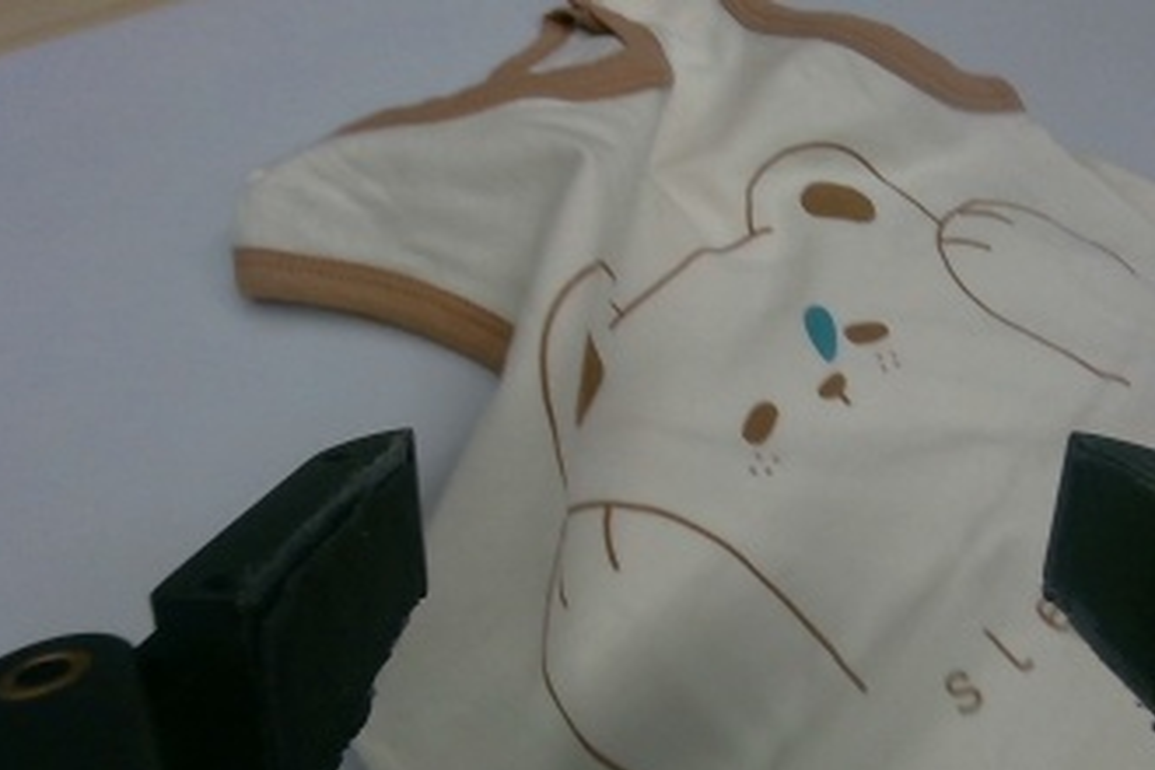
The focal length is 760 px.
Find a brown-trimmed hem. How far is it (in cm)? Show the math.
Position in the image: (278, 274)
Opposite edges: (237, 258), (508, 340)
Size in pixels = √((508 − 237)² + (340 − 258)²) = 283 px
True size ≈ 7.1 cm
Depth = focal length × true size ÷ size in pixels = 760 × 7.1 ÷ 283 = 19.1 cm
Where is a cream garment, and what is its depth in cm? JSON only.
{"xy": [806, 292], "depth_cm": 20.7}
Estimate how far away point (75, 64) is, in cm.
23.0
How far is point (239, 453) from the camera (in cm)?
16.8
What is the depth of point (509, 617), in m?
0.154
